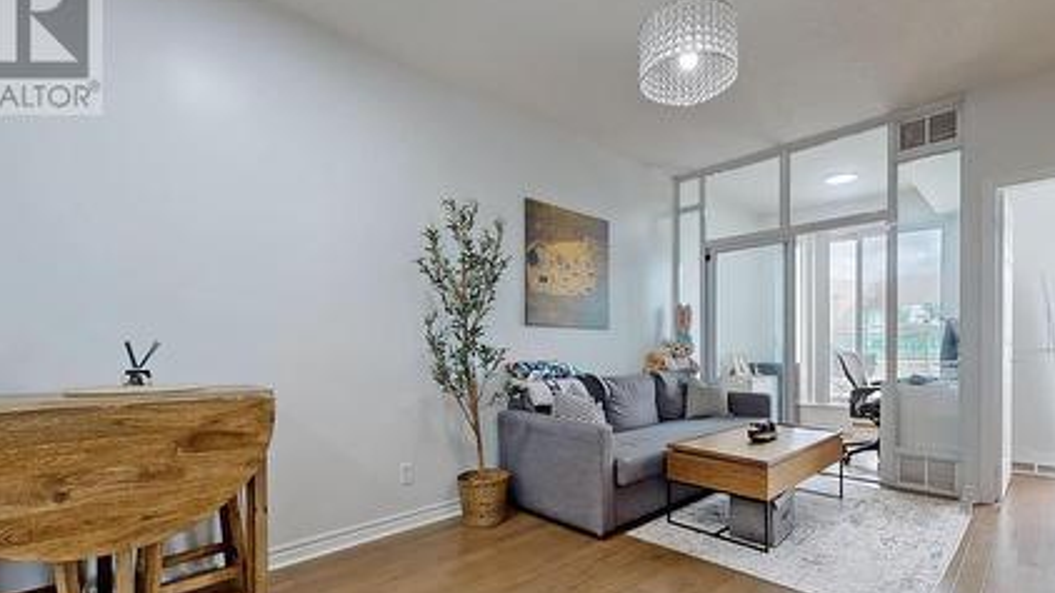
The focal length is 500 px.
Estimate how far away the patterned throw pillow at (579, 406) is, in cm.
313.9
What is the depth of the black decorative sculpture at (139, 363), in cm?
190.6
